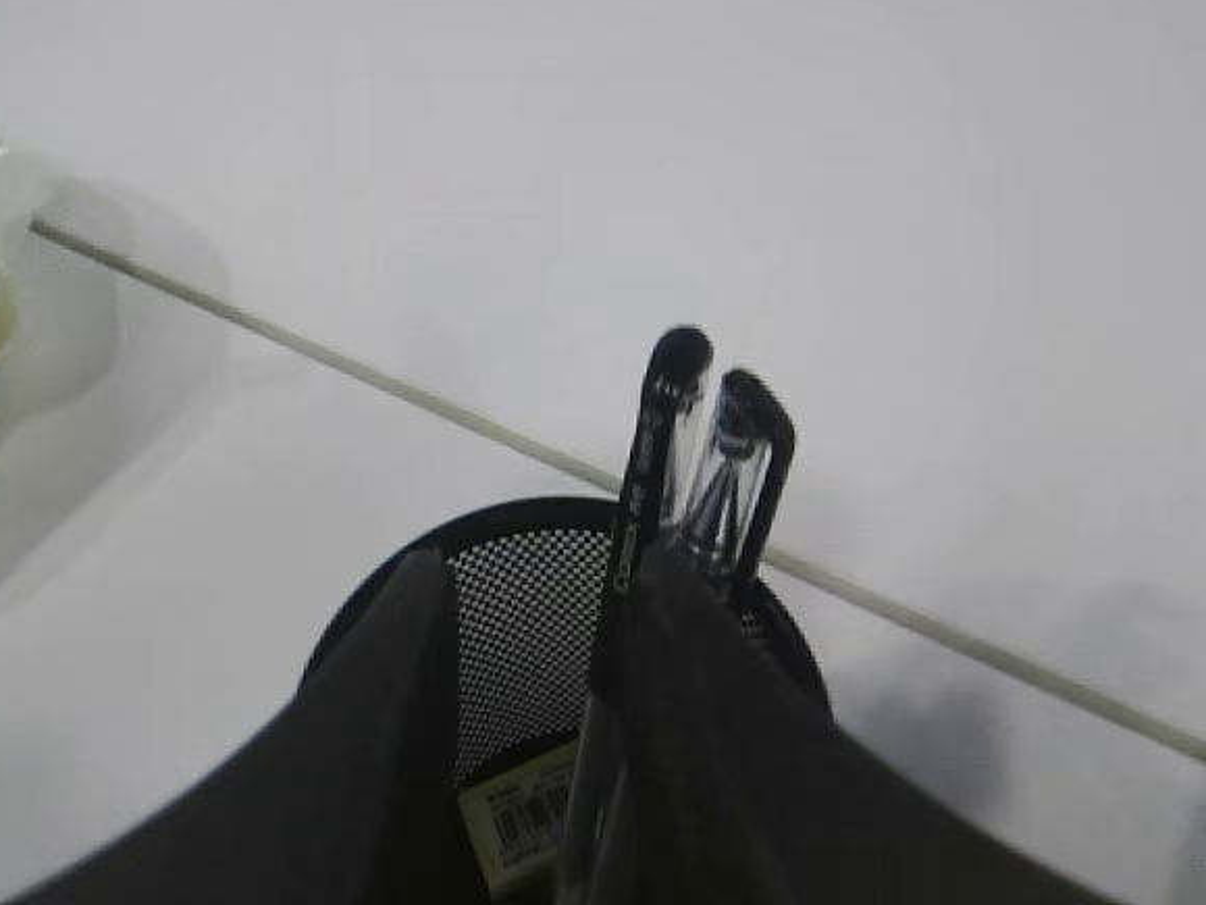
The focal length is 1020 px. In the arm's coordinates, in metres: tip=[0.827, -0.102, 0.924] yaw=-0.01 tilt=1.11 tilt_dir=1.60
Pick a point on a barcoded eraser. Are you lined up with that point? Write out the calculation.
Barcoded eraser: at (529, 814)
Going straight down, the gripper lands at: (570, 826)
Offset right in the picture ~ -0.008 m
Offset up in the picture ~ 0.003 m
Picture right, in the arm's axes = (cos(yaw), sin(yaw)) = (cos(-0.01), sin(-0.01)) = (1.000, -0.010)
Picture up, in the arm's axes = (-sin(yaw), cos(yaw)) = (0.010, 1.000)
Move = offset right * picture right + offset up * picture up = -0.008 * (1.000, -0.010) + 0.003 * (0.010, 1.000) = (-0.008, 0.003) m
New position = tip + move = (0.827, -0.102) + (-0.008, 0.003) = (0.819, -0.099) m
Length of the move = sqrt((-0.008)**2 + 0.003**2) = 0.009 m
Lined up (within 0.02 m)? 0.009 < 0.02, so yes
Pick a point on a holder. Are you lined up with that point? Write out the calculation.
Holder: at (500, 514)
Going straight down, the gripper lands at: (570, 826)
Offset right in the picture ~ -0.008 m
Offset up in the picture ~ 0.036 m
Picture right, in the arm's axes = (cos(yaw), sin(yaw)) = (cos(-0.01), sin(-0.01)) = (1.000, -0.010)
Picture up, in the arm's axes = (-sin(yaw), cos(yaw)) = (0.010, 1.000)
Move = offset right * picture right + offset up * picture up = -0.008 * (1.000, -0.010) + 0.036 * (0.010, 1.000) = (-0.008, 0.036) m
New position = tip + move = (0.827, -0.102) + (-0.008, 0.036) = (0.819, -0.066) m
Length of the move = sqrt((-0.008)**2 + 0.036**2) = 0.037 m
Lined up (within 0.02 m)? 0.037 >= 0.02, so no
